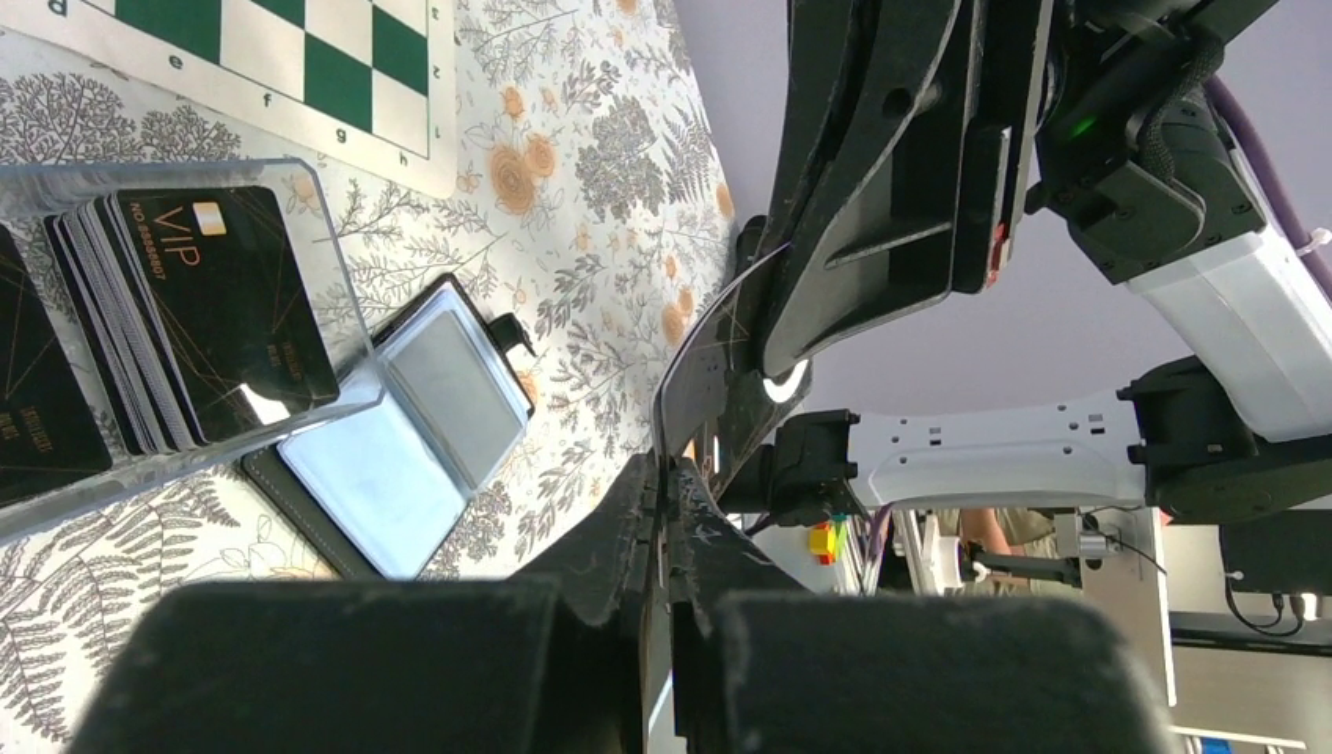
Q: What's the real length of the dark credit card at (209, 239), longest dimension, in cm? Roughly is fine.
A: 7 cm
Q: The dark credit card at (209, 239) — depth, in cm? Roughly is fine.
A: 23 cm
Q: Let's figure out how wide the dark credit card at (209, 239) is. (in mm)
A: 50 mm
